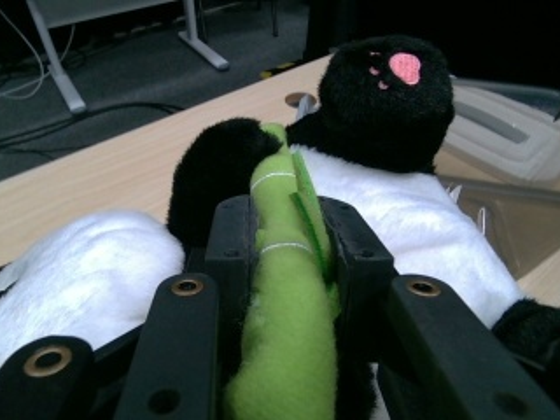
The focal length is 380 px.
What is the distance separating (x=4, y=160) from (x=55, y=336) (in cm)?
170.6

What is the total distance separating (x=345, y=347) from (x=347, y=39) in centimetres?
186.2

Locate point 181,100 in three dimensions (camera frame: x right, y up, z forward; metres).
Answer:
(-0.462, 0.510, 1.732)

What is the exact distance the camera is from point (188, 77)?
6.166 feet

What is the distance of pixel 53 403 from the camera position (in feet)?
0.157

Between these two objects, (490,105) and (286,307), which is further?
(490,105)

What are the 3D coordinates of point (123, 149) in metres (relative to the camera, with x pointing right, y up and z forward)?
(-0.209, 0.081, 0.489)

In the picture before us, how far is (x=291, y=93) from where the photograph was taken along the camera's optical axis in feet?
1.983

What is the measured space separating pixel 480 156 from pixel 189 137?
1.247 feet

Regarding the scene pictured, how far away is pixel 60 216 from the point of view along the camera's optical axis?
1.324ft

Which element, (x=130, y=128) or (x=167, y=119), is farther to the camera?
(x=130, y=128)

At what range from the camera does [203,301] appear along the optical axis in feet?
0.218

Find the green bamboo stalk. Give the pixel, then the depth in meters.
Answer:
[282, 289], 0.078 meters

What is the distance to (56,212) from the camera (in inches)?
16.03

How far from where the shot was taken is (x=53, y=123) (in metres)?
1.570

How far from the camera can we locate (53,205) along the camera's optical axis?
0.414 m

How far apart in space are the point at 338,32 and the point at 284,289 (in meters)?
1.838

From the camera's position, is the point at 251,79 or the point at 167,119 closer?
the point at 167,119
